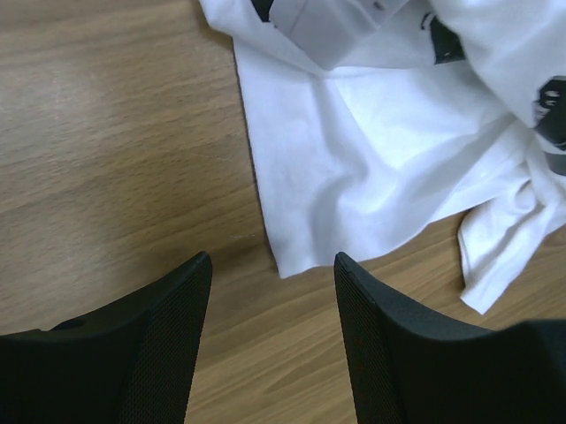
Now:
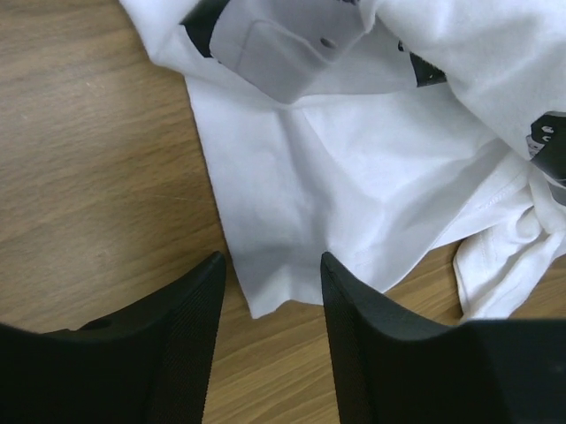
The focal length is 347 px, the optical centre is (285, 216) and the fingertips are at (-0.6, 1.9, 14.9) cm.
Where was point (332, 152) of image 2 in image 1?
[358, 121]
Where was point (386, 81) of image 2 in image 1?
[408, 57]
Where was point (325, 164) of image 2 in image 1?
[352, 132]
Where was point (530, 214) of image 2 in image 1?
[527, 187]
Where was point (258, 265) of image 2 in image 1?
[287, 226]
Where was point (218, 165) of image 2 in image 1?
[258, 129]
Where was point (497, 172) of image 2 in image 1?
[496, 148]
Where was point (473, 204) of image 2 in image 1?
[474, 177]
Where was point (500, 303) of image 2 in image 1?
[500, 273]
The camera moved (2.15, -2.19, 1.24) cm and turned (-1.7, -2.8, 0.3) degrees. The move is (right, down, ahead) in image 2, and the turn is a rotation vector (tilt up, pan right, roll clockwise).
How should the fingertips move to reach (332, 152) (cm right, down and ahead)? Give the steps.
Match in image 1: (358, 121)
Lens distortion: small
Without the rotation = (358, 121) rotated by (1.7, 2.8, -0.3) degrees = (376, 108)
Parallax in x = 376 − 332 = 44 px
Pixels from centre = 376 − 285 = 91 px
Depth = (focal length × move right − pixels from centre × move ahead) ÷ parallax = (347 × 2.15 − 91 × 1.24) ÷ 44 = (746.05 − 112.84) ÷ 44 = 633.21 ÷ 44 = 14.4 cm
Right of the camera = (x − centre x) × depth ÷ focal length = (332 − 285) × 14.4 ÷ 347 = 2.0 cm
Down from the camera = (y − centre y) × depth ÷ focal length = (152 − 216) × 14.4 ÷ 347 = -2.7 cm
From the fingertips = (right, down, depth) − fingertips = (2.0, -2.7, 14.4) − (-0.6, 1.9, 14.9) = (2.6, -4.6, -0.5) cm
If I closed now, would that point be between the fingertips? no
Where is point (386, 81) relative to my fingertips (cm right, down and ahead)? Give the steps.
Match in image 1: (408, 57)
Lens distortion: small
Without the rotation = (408, 57) rotated by (1.7, 2.8, -0.3) degrees = (428, 40)
Parallax in x = 428 − 386 = 42 px
Pixels from centre = 428 − 285 = 143 px
Depth = (focal length × move right − pixels from centre × move ahead) ÷ parallax = (347 × 2.15 − 143 × 1.24) ÷ 42 = (746.05 − 177.32) ÷ 42 = 568.73 ÷ 42 = 13.5 cm
Right of the camera = (x − centre x) × depth ÷ focal length = (386 − 285) × 13.5 ÷ 347 = 3.9 cm
Down from the camera = (y − centre y) × depth ÷ focal length = (81 − 216) × 13.5 ÷ 347 = -5.3 cm
From the fingertips = (right, down, depth) − fingertips = (3.9, -5.3, 13.5) − (-0.6, 1.9, 14.9) = (4.5, -7.2, -1.4) cm
If I closed now, would that point be between the fingertips? no
